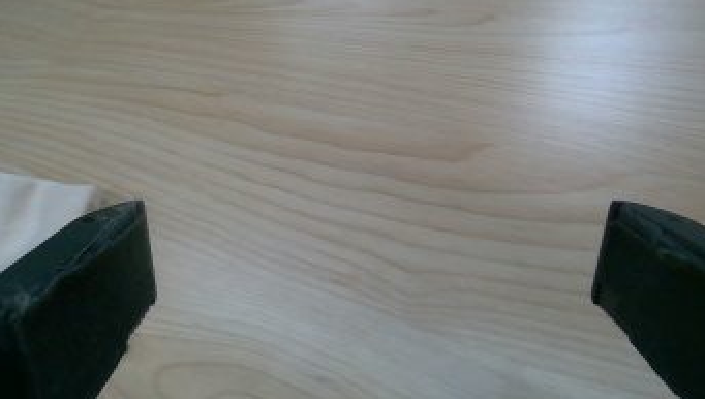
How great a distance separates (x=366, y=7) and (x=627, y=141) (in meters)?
0.16

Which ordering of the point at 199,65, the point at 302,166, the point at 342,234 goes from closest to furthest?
the point at 342,234 → the point at 302,166 → the point at 199,65

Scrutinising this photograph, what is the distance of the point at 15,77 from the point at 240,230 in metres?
0.21

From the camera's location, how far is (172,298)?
0.527 feet

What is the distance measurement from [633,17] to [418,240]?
6.62 inches

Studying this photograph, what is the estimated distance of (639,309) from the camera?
8.0 cm

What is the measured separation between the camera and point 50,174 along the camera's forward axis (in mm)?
209

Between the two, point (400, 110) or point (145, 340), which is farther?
point (400, 110)

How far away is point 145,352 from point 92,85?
175 mm

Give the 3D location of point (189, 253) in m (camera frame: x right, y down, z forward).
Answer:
(-0.064, 0.021, 0.172)

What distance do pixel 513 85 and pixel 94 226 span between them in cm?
18.6

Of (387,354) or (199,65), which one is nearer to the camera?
(387,354)

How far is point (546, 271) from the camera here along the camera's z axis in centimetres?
15.0

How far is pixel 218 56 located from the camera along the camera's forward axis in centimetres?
25.3

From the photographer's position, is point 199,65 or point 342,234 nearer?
point 342,234

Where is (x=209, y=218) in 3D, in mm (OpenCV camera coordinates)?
(-59, 8, 182)

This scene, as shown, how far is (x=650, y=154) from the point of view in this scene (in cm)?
17.4

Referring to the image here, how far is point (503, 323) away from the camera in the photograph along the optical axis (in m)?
0.14

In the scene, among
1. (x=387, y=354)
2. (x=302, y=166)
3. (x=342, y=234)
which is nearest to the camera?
(x=387, y=354)

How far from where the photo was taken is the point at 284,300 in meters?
0.15

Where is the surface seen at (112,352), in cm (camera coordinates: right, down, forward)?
(-4.0, 2.6, 7.4)

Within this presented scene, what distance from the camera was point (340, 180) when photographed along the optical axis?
0.608 ft

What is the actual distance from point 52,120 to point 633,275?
0.27 m
